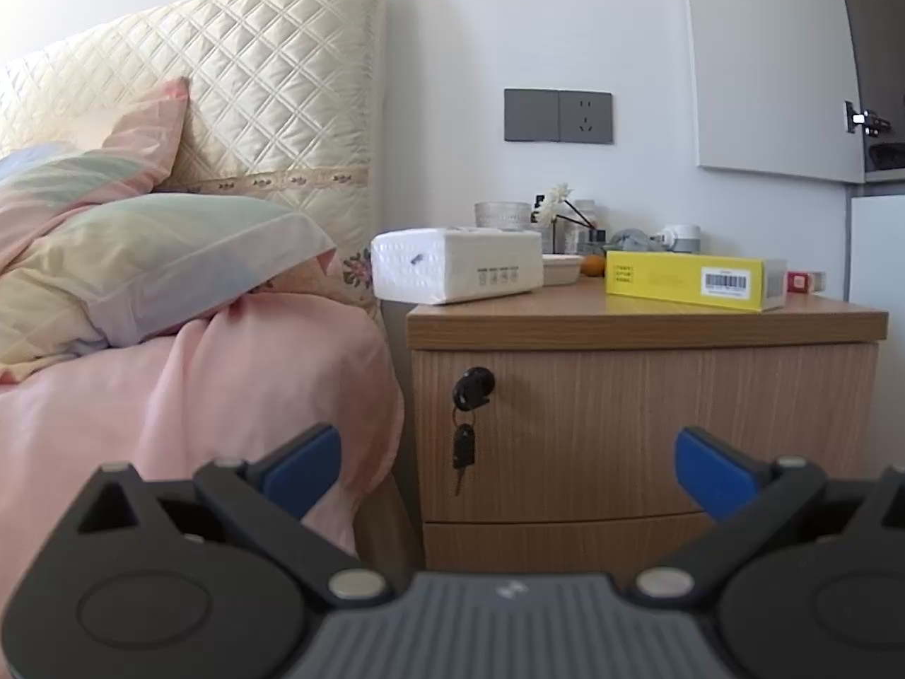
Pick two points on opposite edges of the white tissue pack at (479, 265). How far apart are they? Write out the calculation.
True span ≈ 15.7 cm
Edges: (372, 265), (542, 265)
Span in the image = 542 − 372 = 170 px
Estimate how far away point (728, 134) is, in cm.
77.6
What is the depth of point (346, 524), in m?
0.346
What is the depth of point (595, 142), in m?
0.788
